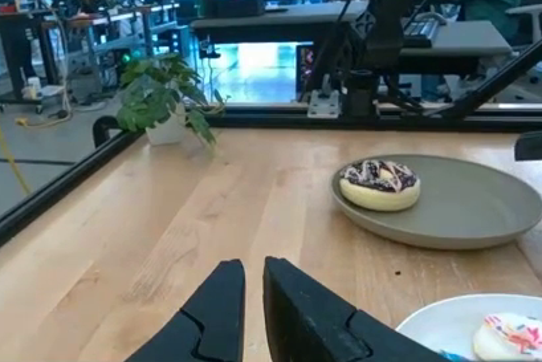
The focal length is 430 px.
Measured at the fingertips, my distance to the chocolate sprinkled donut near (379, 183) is thirty-six centimetres.
